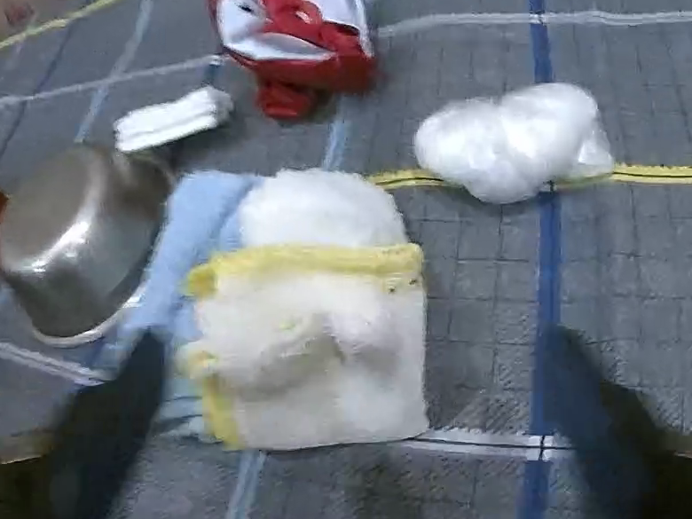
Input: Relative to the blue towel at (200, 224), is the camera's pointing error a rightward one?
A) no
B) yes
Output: B) yes
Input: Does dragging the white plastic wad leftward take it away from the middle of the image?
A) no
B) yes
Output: A) no
